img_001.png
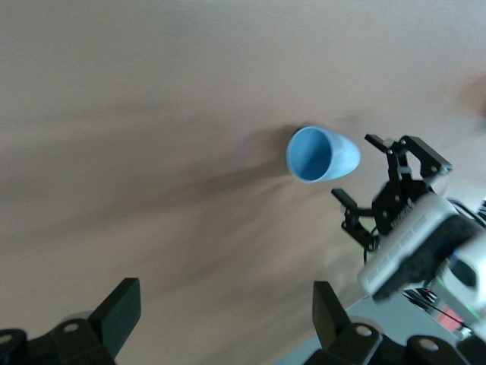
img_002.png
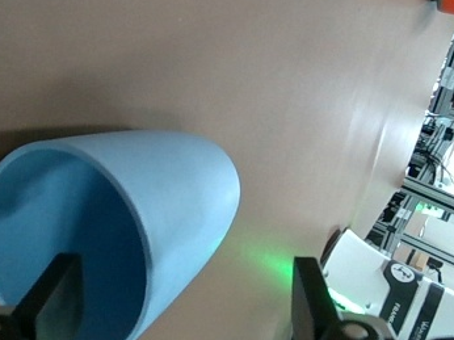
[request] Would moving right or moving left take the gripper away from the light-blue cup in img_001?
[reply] left
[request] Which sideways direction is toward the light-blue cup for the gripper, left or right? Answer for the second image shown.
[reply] left
